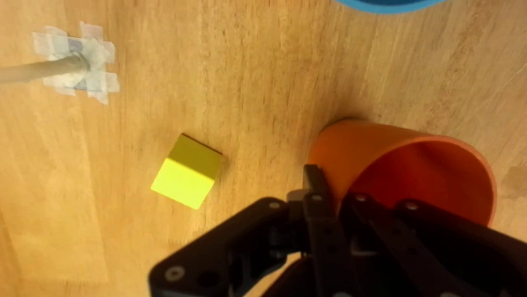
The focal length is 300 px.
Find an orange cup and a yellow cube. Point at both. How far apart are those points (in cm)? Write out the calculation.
Orange cup: at (394, 163), depth ~ 20.2 cm
Yellow cube: at (183, 182), depth ~ 19.4 cm
Gap across the image ~ 13.9 cm
Depth gap = 20.2 - 19.4 = 0.8 cm
Straight-line distance = sqrt(gap across the image**2 + depth gap**2) = sqrt(13.9**2 + 0.8**2) = 13.9 cm
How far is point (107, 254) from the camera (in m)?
0.265
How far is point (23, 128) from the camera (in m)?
0.208
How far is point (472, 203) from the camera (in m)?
0.151
